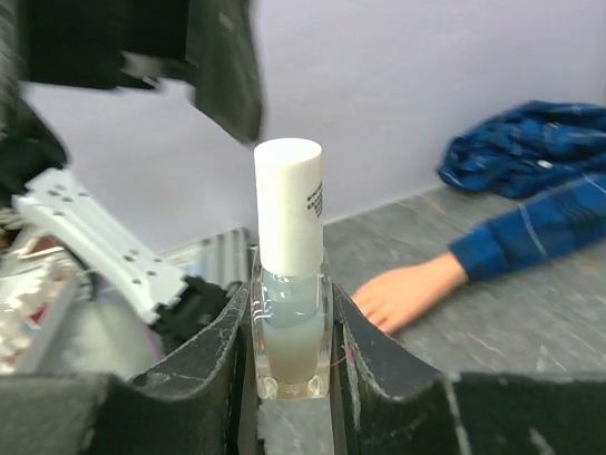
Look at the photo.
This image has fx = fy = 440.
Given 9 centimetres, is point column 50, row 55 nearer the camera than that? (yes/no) No.
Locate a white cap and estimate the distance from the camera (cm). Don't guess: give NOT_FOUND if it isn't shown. column 289, row 205, 9.8 centimetres
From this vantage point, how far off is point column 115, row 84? Approx. 17.8 centimetres.
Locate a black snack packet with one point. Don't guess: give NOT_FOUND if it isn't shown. NOT_FOUND
